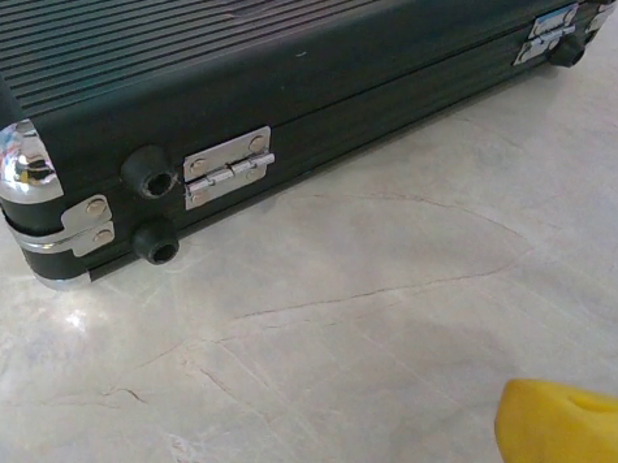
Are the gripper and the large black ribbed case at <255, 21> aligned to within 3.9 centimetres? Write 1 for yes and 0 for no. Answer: 0
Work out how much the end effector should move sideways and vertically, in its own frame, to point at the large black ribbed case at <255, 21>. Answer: right by 0.6 centimetres, then up by 5.7 centimetres
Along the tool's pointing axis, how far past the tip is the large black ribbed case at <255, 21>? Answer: 10.8 centimetres
